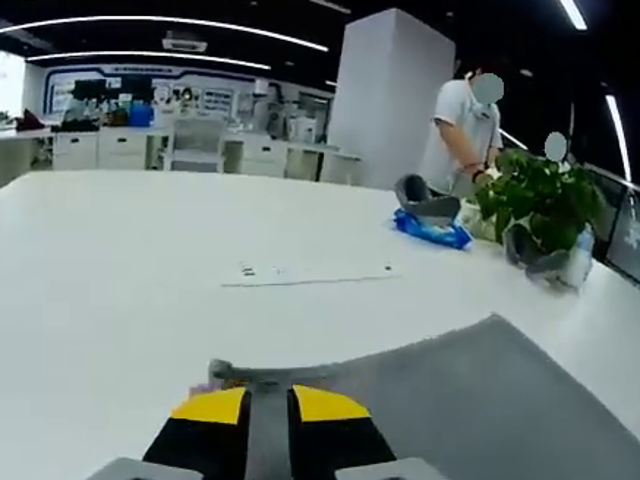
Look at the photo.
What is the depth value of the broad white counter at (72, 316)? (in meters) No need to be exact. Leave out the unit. 0.19
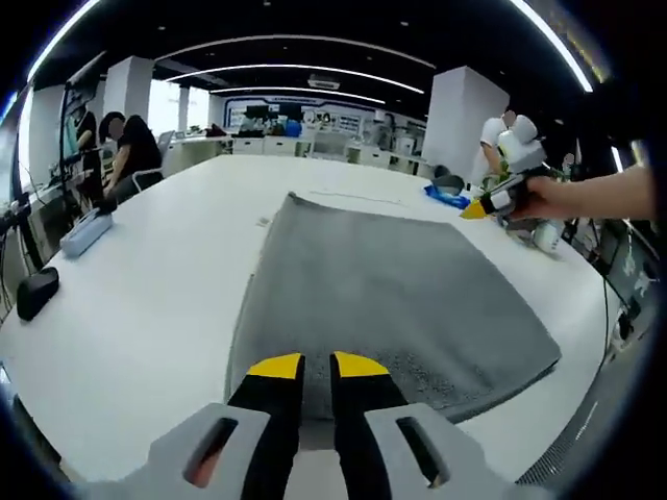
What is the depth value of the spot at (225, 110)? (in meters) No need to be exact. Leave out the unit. 5.26
